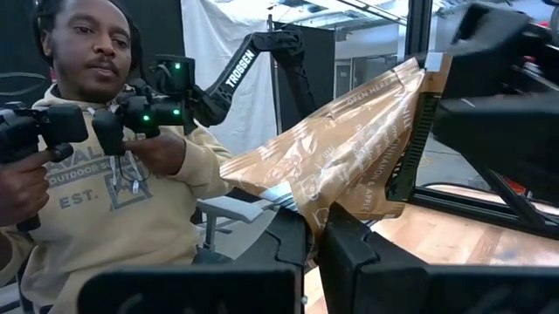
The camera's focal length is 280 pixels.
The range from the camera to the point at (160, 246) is 606 mm.
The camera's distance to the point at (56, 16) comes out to 497 mm.
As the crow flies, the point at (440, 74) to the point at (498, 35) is 86 mm.
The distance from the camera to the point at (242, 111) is 2447 mm.
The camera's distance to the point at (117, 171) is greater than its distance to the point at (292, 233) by 464 mm.
